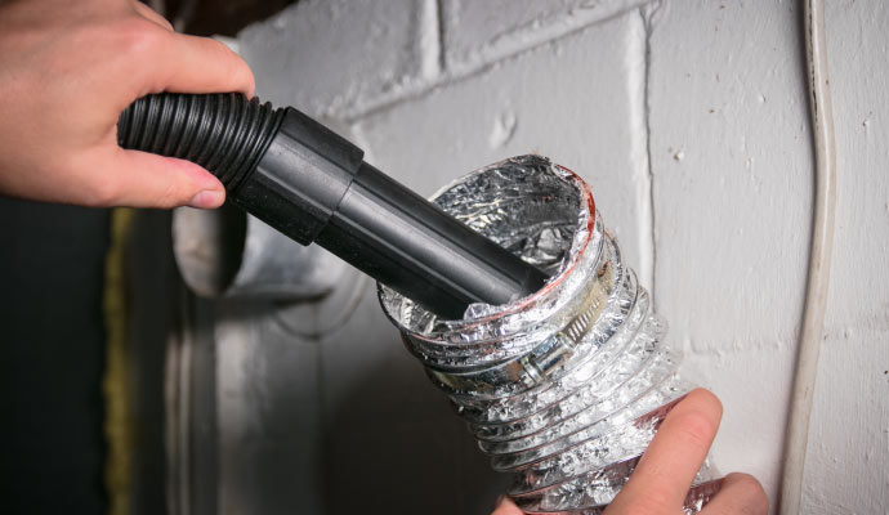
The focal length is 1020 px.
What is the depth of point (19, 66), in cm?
38.1
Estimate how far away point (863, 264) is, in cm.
48.1
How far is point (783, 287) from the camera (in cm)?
50.6
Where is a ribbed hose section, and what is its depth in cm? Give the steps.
Pixel: (553, 346)
Edges: (496, 164), (602, 509)
Size in pixels = sqrt((602 - 496)**2 + (509 - 164)**2) = 361 px
Actual size ~ 16.3 cm
Depth = focal length * actual size / size in pixels = 1020 * 16.3 / 361 = 46.1 cm
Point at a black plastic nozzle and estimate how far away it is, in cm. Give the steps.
Pixel: (330, 197)
Edges: (141, 101), (527, 294)
Size in pixels = sqrt((527 - 141)**2 + (294 - 101)**2) = 432 px
Actual size ~ 18.2 cm
Depth = focal length * actual size / size in pixels = 1020 * 18.2 / 432 = 43.0 cm
